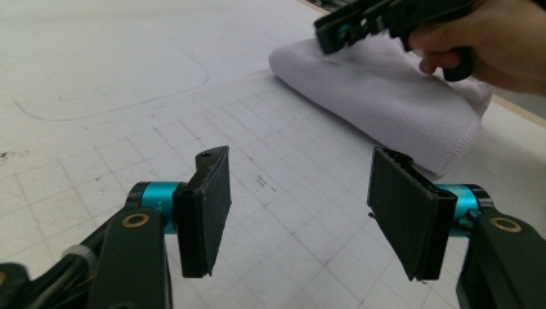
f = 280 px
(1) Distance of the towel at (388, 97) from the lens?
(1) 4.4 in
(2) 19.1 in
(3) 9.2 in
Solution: (3)
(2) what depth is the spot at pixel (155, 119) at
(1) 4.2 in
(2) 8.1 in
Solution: (2)
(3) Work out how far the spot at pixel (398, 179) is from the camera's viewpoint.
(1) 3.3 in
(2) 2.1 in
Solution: (1)
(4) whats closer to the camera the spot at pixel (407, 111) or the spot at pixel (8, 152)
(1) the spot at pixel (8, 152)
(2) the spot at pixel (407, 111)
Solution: (1)
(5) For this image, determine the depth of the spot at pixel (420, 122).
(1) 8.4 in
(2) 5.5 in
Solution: (1)
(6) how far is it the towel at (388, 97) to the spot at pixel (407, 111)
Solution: 0.8 in
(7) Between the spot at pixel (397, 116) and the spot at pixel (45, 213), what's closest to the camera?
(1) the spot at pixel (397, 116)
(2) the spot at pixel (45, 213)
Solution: (2)
